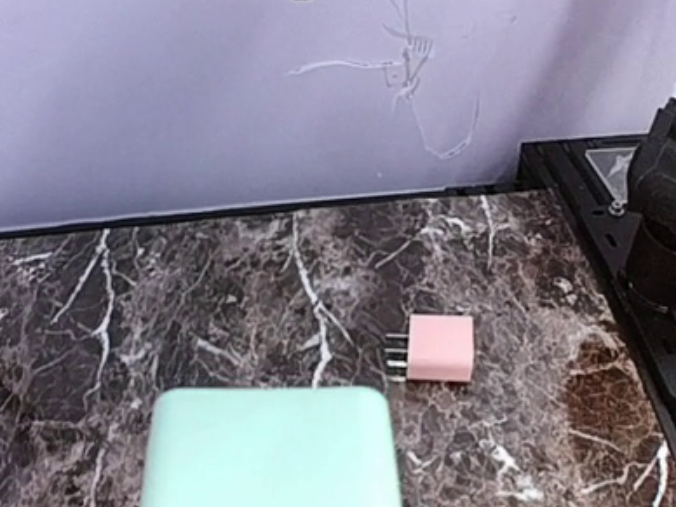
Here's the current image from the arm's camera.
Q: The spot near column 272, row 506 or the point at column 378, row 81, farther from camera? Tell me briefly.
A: the point at column 378, row 81
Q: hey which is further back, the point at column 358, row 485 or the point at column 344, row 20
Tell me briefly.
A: I think the point at column 344, row 20.
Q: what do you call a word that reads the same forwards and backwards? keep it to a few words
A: a palindrome
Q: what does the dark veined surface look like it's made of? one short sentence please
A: it looks like marble, or something made to look like it.
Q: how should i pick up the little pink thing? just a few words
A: by its body, not the prongs
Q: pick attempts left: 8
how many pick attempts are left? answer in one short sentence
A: there are 8 pick attempts left.
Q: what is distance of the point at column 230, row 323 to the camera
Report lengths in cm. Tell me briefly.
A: That's 43.2 centimeters.
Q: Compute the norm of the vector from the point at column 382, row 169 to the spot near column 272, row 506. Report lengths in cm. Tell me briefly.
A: Roughly 52.6 centimeters in a straight line.
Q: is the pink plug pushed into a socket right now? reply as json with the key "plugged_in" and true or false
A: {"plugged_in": false}
